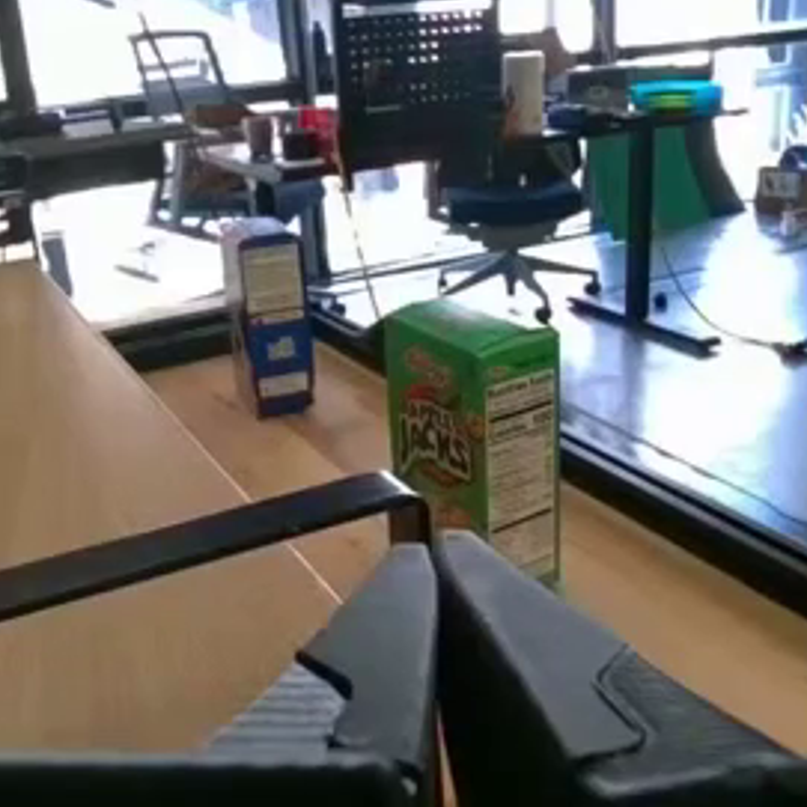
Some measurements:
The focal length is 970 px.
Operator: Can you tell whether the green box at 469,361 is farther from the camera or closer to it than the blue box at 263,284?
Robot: closer
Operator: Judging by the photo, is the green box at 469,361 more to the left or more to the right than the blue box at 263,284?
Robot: right
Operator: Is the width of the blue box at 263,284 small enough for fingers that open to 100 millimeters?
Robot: yes
